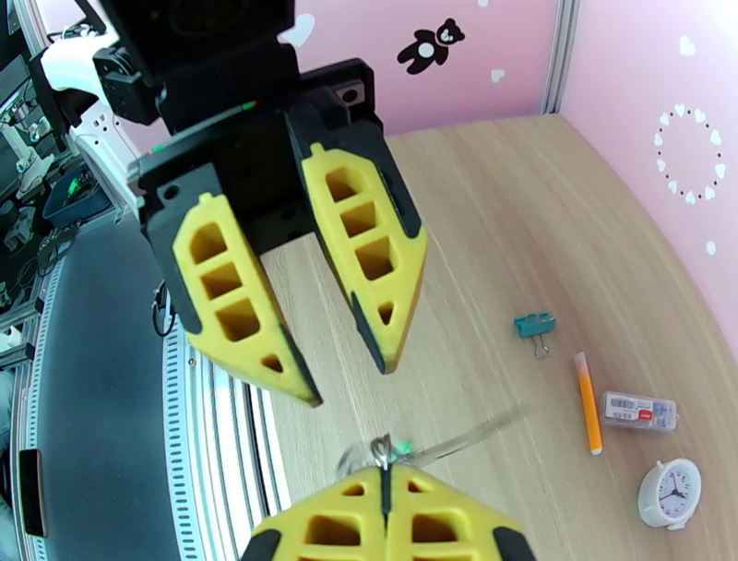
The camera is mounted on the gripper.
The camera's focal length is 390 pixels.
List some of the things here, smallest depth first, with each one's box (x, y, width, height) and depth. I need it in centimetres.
clear plastic box: [601, 391, 78, 41], 39.3 cm
orange marker: [575, 352, 28, 103], 40.7 cm
teal binder clip: [514, 312, 42, 47], 47.3 cm
blue plastic bin: [42, 163, 69, 65], 67.6 cm

